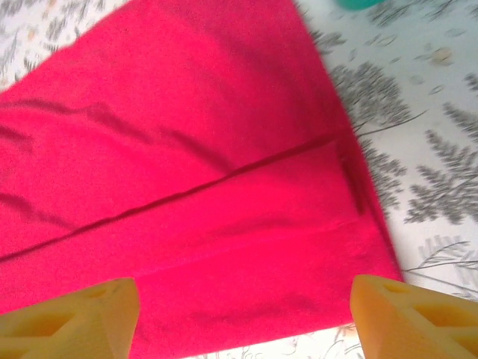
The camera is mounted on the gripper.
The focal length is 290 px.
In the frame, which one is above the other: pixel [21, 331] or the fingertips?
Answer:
the fingertips
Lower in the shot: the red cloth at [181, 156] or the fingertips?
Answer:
the fingertips
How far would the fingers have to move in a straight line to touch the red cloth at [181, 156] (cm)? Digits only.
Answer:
14.7
